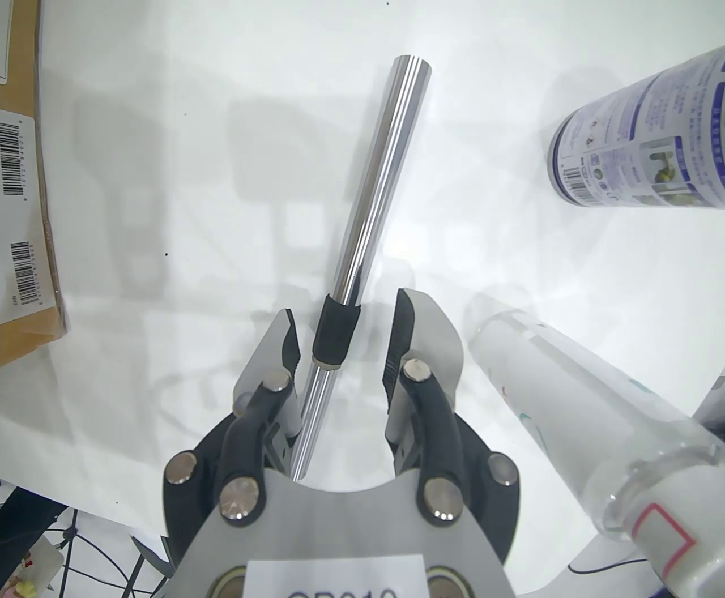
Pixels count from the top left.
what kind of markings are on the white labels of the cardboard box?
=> black barcodes
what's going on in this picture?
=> a robot gripper is open over a white table with a shiny metal tube, a printed can, a whitish bottle and part of a cardboard box around it.
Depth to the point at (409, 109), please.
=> 11.3 centimeters
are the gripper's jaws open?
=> yes, the two jaws are spread apart.
